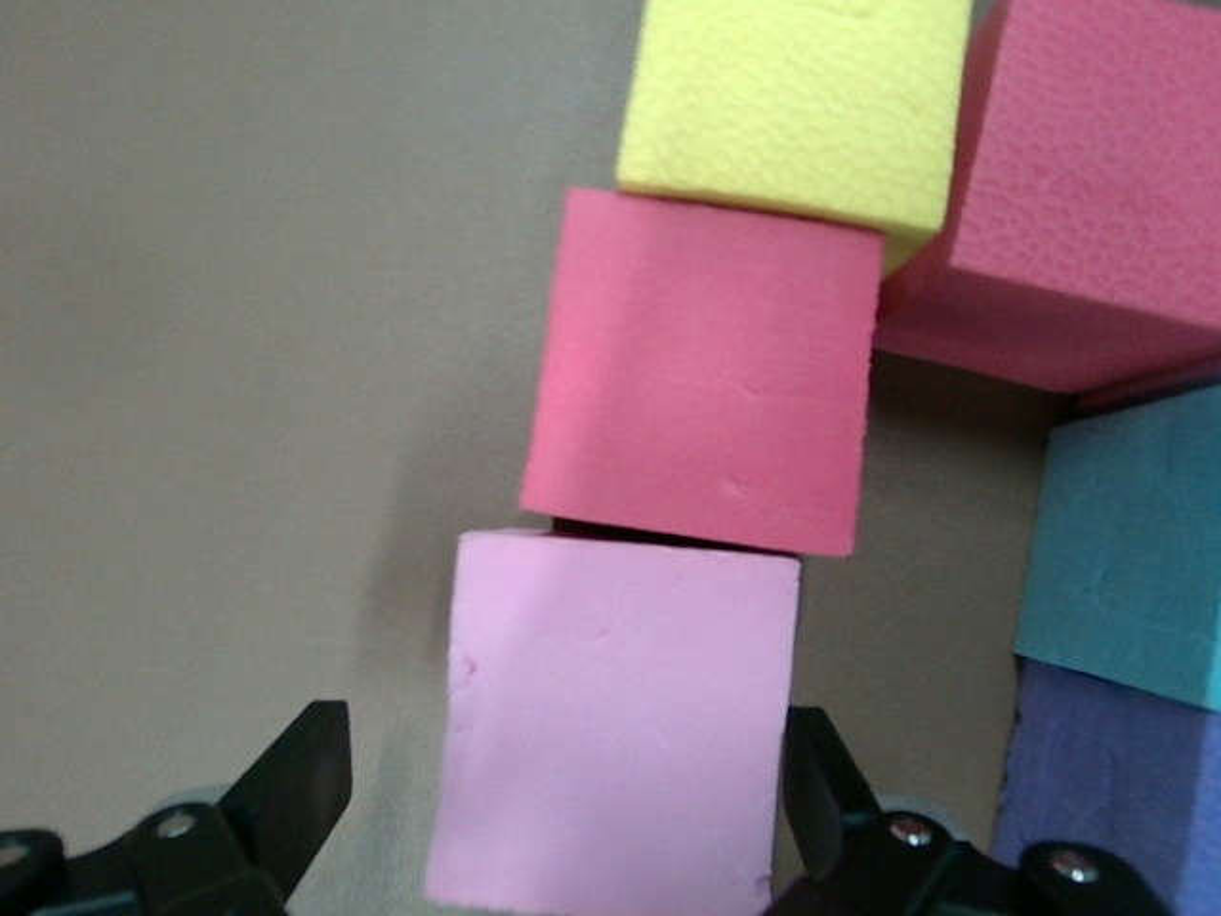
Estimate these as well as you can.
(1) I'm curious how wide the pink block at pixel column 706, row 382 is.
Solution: 2.2 inches.
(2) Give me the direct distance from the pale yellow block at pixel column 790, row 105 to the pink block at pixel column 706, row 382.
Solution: 2.0 inches.
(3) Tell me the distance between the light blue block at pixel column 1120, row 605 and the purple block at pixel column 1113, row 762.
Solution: 1.2 inches.
